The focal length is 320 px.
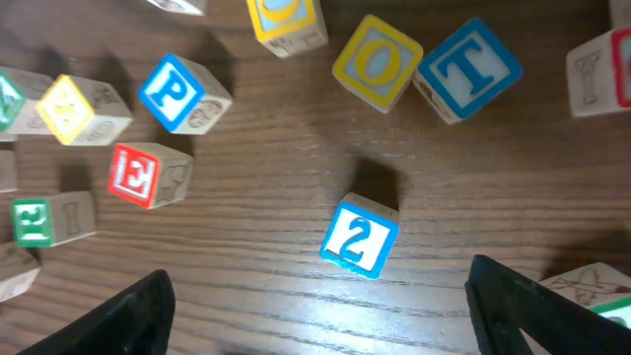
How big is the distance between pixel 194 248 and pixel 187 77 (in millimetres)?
106

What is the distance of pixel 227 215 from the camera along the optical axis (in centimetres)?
19.7

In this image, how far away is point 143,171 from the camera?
0.17m

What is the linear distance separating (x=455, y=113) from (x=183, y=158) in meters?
0.15

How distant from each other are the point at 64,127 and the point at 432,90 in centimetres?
19.8

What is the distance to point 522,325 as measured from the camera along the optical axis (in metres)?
0.08

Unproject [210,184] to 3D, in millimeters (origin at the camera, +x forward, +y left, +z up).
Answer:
(198, 63, -6)

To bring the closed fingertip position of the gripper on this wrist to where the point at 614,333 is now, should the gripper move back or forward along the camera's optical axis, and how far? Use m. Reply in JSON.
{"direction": "back", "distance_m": 0.039}

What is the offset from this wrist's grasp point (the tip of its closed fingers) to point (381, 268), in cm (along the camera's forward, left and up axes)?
(5.1, -3.2, -0.8)

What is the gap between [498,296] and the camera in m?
0.08

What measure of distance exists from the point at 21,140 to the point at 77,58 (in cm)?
7.8

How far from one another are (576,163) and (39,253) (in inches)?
13.65

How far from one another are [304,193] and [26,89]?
0.590 ft

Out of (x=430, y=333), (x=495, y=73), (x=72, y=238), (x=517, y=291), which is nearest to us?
(x=517, y=291)

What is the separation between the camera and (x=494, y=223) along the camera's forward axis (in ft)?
0.53

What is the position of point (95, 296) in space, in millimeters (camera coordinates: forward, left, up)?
(229, 157, -87)

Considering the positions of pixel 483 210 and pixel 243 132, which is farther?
pixel 243 132

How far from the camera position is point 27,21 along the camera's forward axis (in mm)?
220

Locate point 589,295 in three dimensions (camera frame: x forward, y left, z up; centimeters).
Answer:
(13.3, -11.6, -5.0)

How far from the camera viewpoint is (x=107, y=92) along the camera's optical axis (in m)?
0.20

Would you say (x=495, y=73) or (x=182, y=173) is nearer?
(x=495, y=73)

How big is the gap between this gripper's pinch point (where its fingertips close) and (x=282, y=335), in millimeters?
120

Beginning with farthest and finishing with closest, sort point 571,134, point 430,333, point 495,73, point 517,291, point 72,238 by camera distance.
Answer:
point 72,238, point 430,333, point 571,134, point 495,73, point 517,291

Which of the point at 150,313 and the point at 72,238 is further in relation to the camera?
the point at 72,238

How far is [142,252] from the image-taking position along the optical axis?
8.46 inches

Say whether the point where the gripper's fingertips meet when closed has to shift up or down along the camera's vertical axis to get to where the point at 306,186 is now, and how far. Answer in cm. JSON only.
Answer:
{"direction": "up", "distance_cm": 2.9}

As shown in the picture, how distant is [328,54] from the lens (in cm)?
17.2
